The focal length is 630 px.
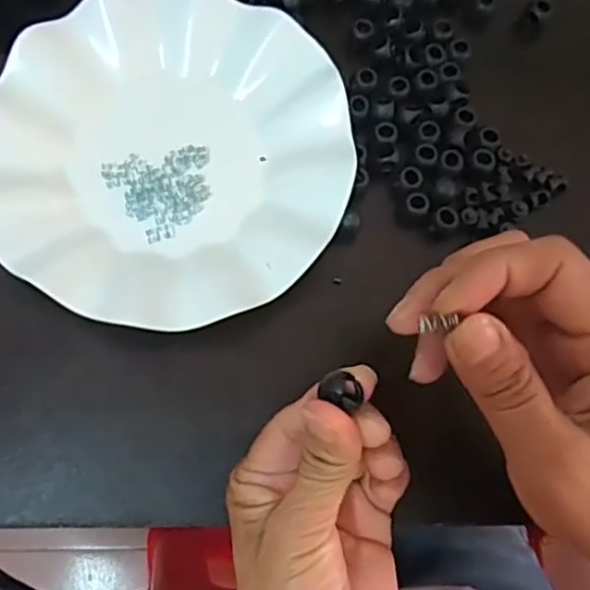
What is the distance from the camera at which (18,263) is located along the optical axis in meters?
0.290

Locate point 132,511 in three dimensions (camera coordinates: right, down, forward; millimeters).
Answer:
(-78, 103, 290)

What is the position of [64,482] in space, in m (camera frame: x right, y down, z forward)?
(-0.110, 0.089, 0.287)

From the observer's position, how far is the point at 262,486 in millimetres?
255

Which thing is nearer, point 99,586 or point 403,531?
point 403,531

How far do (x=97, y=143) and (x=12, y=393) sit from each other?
13.5 cm

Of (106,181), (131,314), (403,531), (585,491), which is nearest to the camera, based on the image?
(585,491)

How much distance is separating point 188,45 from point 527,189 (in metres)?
0.196

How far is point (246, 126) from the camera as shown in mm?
340

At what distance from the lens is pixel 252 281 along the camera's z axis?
1.002 ft

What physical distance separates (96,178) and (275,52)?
0.116 m

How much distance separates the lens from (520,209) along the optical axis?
34.2cm

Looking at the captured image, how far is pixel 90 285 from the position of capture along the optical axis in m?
0.296

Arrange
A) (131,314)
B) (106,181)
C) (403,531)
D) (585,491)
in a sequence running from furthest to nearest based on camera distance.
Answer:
1. (403,531)
2. (106,181)
3. (131,314)
4. (585,491)

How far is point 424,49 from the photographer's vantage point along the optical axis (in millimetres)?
360

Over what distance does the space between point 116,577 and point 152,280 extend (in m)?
0.788

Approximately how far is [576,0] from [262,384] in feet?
0.932

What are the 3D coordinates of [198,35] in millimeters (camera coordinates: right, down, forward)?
(-54, -140, 342)

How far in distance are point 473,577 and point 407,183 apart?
28.7cm

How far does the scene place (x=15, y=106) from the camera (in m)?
0.314

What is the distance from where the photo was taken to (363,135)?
34.5cm

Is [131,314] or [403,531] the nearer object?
[131,314]

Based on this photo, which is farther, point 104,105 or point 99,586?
point 99,586
